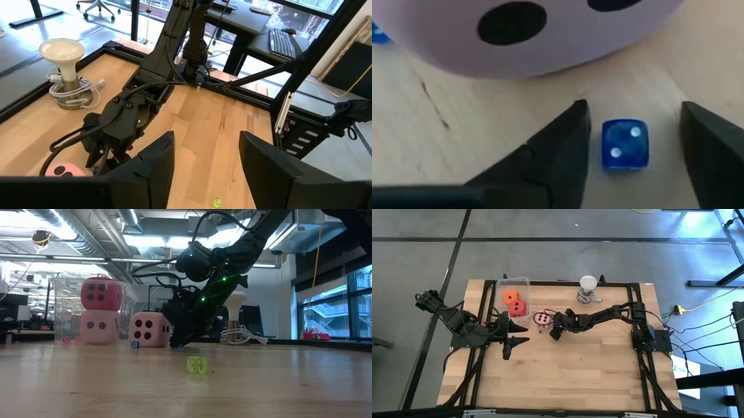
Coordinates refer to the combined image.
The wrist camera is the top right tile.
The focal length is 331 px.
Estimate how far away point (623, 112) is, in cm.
10.5
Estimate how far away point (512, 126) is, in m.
0.104
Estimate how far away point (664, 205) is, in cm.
9.6
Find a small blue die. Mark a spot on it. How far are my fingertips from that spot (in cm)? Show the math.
Where the fingertips would meet: pixel (639, 116), depth ≈ 10.9 cm
Small blue die: pixel (624, 145), depth ≈ 9.7 cm
Ahead = object depth - fingertip depth = 9.7 - 10.9 = -1.2 cm
Right of the fingertips ≈ -0.5 cm
Down from the fingertips ≈ 0.7 cm
Straight-line distance = √(ahead² + right² + down²) = √((-1.2)² + (-0.5)² + 0.7²) = 1.5 cm
